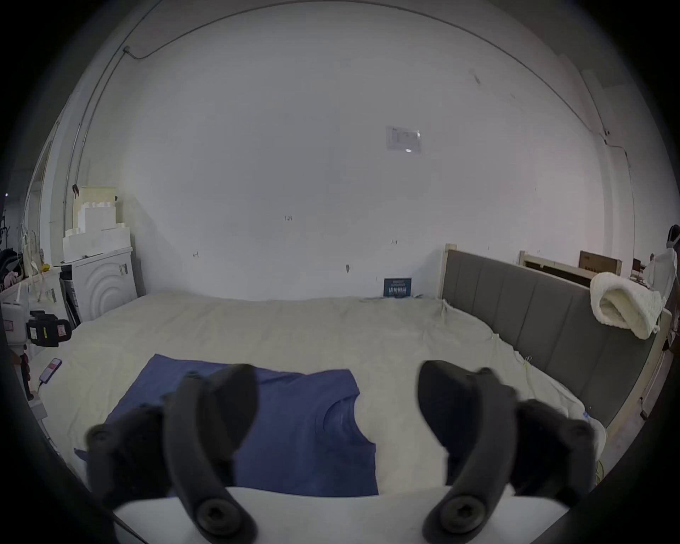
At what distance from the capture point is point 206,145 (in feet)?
3.095

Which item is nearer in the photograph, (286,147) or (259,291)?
(286,147)

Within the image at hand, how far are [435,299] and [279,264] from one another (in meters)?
0.922

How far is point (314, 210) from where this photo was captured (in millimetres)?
1091

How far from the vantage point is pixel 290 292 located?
1.179 metres

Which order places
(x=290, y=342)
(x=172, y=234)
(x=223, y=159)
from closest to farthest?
(x=290, y=342) → (x=223, y=159) → (x=172, y=234)

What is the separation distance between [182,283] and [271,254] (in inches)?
28.58

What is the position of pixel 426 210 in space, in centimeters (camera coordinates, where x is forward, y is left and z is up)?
(112.2, -52.5, 37.5)

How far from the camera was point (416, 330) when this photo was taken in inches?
29.66

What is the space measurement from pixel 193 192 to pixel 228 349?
104.0 centimetres

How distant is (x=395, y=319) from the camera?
869 millimetres

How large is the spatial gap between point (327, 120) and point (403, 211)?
72.1cm

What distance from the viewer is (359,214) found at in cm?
111.0

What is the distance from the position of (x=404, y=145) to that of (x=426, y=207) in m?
0.408

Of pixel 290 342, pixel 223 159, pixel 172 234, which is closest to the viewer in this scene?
pixel 290 342

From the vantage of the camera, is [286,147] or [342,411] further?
[286,147]

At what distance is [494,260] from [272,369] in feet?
3.088

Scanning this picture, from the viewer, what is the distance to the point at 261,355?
594mm

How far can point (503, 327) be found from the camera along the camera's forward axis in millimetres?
585

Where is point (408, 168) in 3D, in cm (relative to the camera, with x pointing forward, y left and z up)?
(105.9, -40.5, 62.4)

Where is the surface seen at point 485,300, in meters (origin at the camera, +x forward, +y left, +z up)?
(0.719, -0.627, -0.122)

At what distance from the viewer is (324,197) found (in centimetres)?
107.8
